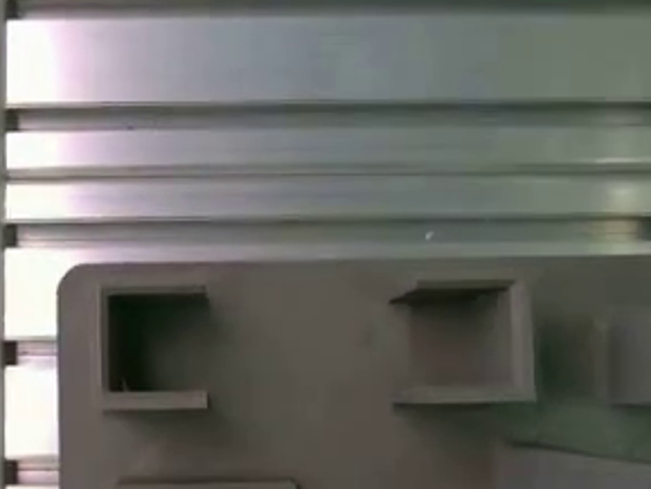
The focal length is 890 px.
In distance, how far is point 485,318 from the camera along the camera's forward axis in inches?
11.31

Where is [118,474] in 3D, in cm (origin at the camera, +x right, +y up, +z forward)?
(-6.7, -7.4, 27.8)

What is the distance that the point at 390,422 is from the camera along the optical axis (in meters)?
0.295

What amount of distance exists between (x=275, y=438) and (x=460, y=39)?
15.2 cm

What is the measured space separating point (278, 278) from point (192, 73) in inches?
3.05

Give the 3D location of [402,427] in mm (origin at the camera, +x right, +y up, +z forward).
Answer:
(25, -60, 295)

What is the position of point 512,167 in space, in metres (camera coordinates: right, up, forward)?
(0.063, 0.025, 0.323)

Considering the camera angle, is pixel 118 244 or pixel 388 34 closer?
pixel 118 244

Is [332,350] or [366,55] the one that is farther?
[366,55]

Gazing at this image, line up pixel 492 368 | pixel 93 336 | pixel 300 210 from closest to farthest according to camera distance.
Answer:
pixel 93 336, pixel 492 368, pixel 300 210

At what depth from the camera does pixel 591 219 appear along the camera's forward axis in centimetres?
32.5

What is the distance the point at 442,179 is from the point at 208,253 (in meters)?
0.084

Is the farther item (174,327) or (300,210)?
(300,210)

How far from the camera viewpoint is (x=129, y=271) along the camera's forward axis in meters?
0.291

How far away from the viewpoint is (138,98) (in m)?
0.305

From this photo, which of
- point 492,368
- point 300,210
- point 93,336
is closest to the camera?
point 93,336

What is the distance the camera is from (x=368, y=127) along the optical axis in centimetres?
31.8

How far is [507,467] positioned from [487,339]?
0.143 feet

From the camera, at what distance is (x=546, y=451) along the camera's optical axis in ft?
0.870

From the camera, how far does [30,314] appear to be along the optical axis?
0.945 ft

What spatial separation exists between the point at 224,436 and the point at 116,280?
0.221 ft

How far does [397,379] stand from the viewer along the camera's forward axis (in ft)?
0.975

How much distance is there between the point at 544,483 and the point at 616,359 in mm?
56
